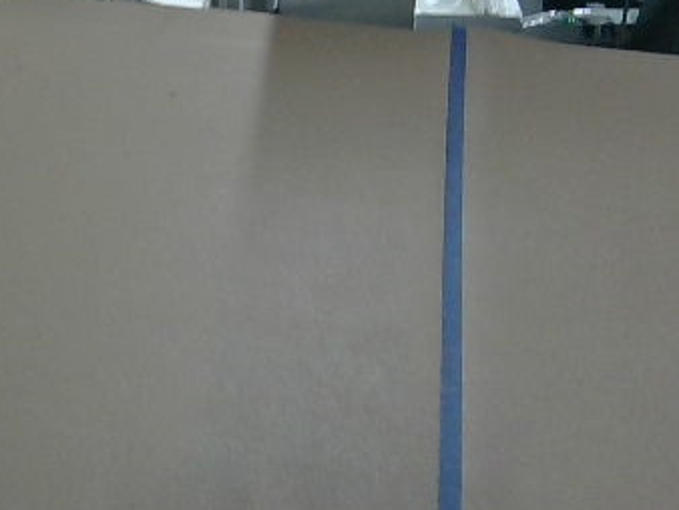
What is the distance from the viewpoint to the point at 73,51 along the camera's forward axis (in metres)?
0.580

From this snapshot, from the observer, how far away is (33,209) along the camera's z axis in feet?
1.638

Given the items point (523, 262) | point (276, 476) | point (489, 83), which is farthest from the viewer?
point (489, 83)

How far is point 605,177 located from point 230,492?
0.938ft

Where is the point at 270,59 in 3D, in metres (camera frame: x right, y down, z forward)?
(-0.044, -0.126, 0.590)

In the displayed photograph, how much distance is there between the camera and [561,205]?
1.753ft

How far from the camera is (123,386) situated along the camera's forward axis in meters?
0.439

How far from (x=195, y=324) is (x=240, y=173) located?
10.4 centimetres

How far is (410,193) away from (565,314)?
10.6 centimetres

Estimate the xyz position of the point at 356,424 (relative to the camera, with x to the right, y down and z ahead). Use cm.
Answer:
(0.7, 7.8, 43.9)

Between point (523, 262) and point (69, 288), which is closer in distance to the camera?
point (69, 288)

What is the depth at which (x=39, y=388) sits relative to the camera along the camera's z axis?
1.424 feet

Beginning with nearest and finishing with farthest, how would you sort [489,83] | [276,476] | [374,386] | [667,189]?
[276,476] < [374,386] < [667,189] < [489,83]

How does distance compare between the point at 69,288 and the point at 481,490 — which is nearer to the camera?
the point at 481,490

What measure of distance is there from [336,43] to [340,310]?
211 millimetres

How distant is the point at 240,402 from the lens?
0.440m

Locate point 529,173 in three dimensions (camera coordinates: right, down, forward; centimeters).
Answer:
(10.9, -4.7, 54.7)

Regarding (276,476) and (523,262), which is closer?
(276,476)

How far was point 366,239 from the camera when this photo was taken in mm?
508

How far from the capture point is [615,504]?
429 millimetres

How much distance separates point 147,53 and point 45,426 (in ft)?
0.869

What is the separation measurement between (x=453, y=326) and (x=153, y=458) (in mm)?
162

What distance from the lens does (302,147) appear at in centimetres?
54.5
